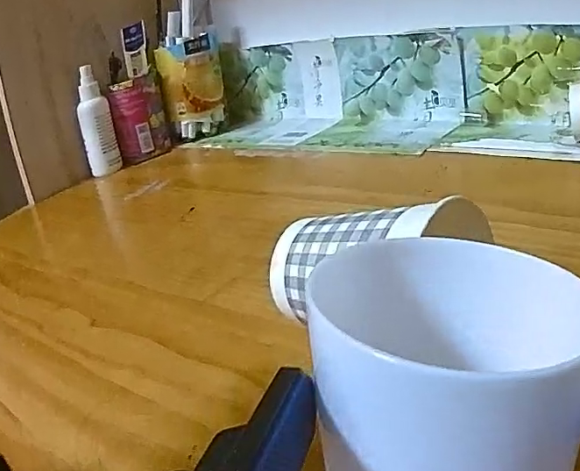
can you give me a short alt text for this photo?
a gripper by a white cup on a table, with a checkered cup lying on its side behind it.
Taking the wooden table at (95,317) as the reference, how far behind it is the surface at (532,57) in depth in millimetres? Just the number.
137
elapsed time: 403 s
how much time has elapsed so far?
403 seconds have elapsed.
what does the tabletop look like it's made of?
wood, with a shiny finish
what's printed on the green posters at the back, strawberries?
no, they show grapes
